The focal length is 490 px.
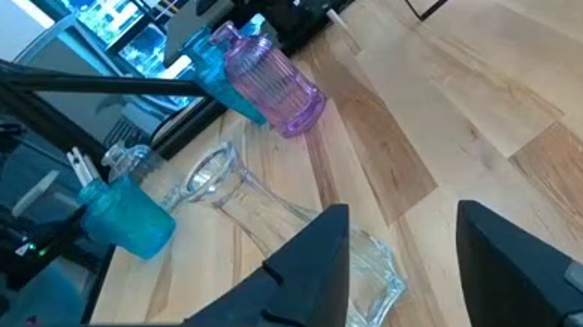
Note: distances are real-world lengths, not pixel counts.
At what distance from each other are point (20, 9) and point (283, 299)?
3689 millimetres

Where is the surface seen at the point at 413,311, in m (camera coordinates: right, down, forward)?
(0.067, 0.081, 0.263)

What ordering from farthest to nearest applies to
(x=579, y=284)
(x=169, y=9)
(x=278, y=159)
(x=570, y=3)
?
(x=169, y=9)
(x=278, y=159)
(x=570, y=3)
(x=579, y=284)

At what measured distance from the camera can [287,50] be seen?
0.709 metres

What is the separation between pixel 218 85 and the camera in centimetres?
57.1

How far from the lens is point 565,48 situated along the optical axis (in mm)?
307

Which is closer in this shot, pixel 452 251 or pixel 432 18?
pixel 452 251

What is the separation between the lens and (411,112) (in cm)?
39.0

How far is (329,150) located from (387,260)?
167 mm

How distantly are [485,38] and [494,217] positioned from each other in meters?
0.340

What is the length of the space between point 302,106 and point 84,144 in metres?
0.421

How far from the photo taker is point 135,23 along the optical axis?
3336 millimetres

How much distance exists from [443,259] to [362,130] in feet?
0.597

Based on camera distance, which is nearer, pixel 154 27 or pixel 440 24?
pixel 440 24

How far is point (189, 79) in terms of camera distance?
74.5 centimetres

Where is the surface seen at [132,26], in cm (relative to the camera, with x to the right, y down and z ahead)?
(-104.5, -92.1, 335.0)

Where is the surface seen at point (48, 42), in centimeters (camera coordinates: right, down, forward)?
(-83.9, -42.6, 179.4)

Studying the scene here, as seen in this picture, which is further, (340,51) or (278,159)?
(340,51)

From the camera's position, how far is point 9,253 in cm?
87.4

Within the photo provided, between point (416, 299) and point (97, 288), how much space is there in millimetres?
478

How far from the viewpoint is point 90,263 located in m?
0.876

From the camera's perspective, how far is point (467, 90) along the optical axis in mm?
356

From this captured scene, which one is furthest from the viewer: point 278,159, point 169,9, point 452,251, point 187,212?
point 169,9
